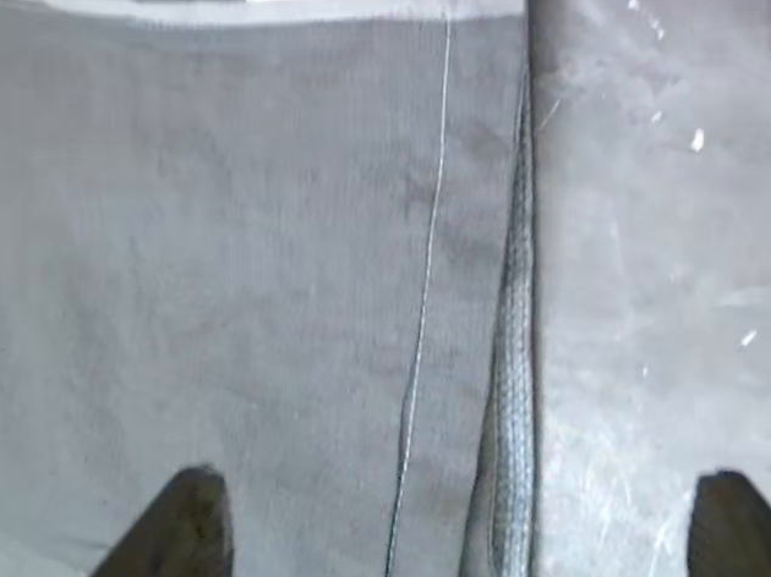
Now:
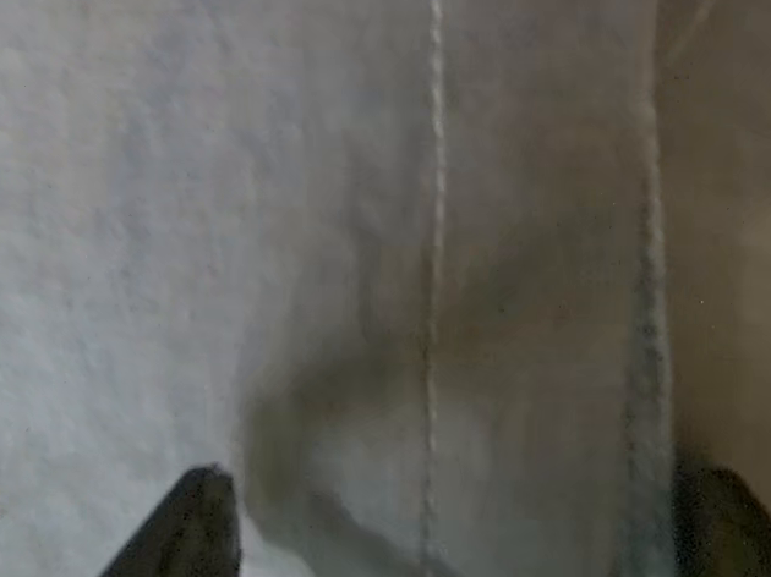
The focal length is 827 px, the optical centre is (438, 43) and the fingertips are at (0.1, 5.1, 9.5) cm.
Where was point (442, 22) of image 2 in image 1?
[445, 96]
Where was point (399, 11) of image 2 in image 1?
[430, 91]
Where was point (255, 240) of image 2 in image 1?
[366, 182]
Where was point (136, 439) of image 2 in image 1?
[297, 283]
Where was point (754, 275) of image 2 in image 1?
[570, 220]
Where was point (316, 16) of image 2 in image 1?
[400, 91]
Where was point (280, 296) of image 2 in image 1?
[373, 208]
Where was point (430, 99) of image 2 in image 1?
[439, 127]
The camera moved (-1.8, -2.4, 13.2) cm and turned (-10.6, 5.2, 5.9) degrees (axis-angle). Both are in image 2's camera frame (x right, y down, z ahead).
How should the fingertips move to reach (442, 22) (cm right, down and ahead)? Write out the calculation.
In image 1: (445, 96)
Lens distortion: small, but non-square pixels can throw off triangulation
Depth ≈ 8.1 cm
Right of the camera = (x - centre x) · depth / focal length = (442 - 438) · 8.1 / 827 = 0.0 cm
Down from the camera = (y - centre y) · depth / focal length = (22 - 43) · 8.1 / 827 = -0.2 cm
Offset = (right, down, depth) - fingertips = (0.0, -0.2, 8.1) - (0.1, 5.1, 9.5) = (-0.1, -5.3, -1.4) cm
Between the fingers? no
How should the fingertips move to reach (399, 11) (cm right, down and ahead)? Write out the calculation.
In image 1: (430, 91)
Lens distortion: small, but non-square pixels can throw off triangulation
Depth ≈ 8.2 cm
Right of the camera = (x - centre x) · depth / focal length = (399 - 438) · 8.2 / 827 = -0.4 cm
Down from the camera = (y - centre y) · depth / focal length = (11 - 43) · 8.2 / 827 = -0.3 cm
Offset = (right, down, depth) - fingertips = (-0.4, -0.3, 8.2) - (0.1, 5.1, 9.5) = (-0.5, -5.4, -1.3) cm
Between the fingers? no
